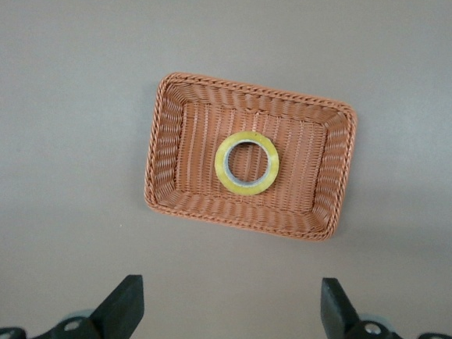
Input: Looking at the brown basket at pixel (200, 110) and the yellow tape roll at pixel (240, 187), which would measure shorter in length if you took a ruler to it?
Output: The yellow tape roll.
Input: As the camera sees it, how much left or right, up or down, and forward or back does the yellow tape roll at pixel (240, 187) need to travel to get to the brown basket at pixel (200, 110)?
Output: 0.076 m left, 0.145 m up, 0.029 m forward.
